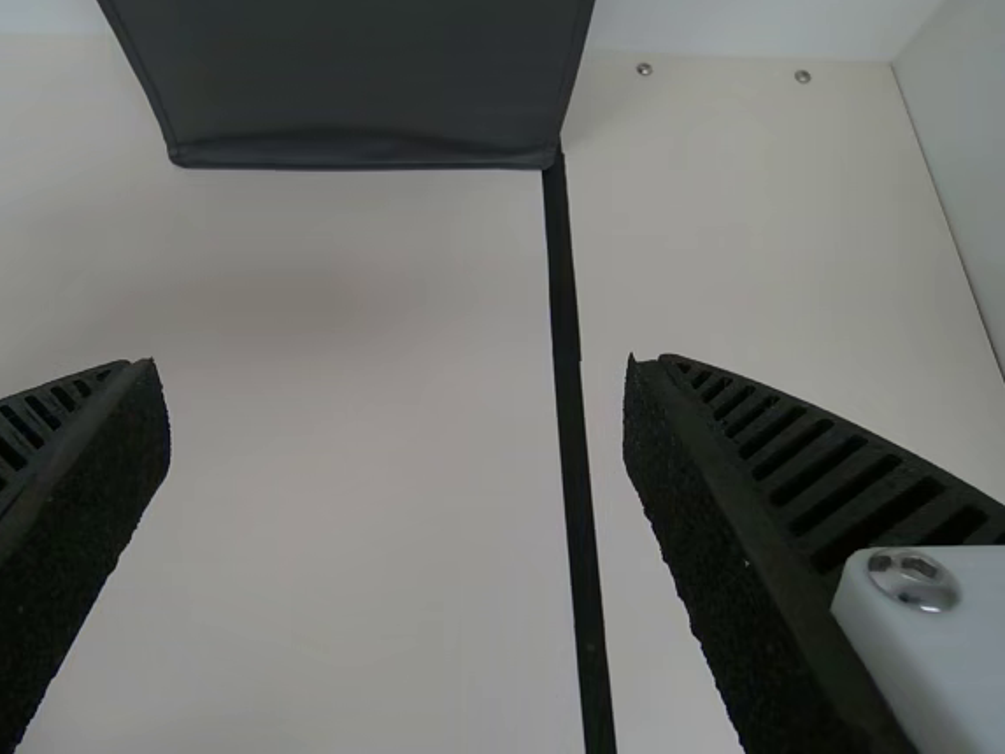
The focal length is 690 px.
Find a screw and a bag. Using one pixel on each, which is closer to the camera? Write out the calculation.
Screw: at (909, 577), depth: about 6.1 cm
Bag: at (293, 39), depth: about 41.3 cm
Depths: 6.1 < 41.3
Answer: screw
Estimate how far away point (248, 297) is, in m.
0.481
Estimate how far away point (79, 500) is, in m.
0.087
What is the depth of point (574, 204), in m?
0.527
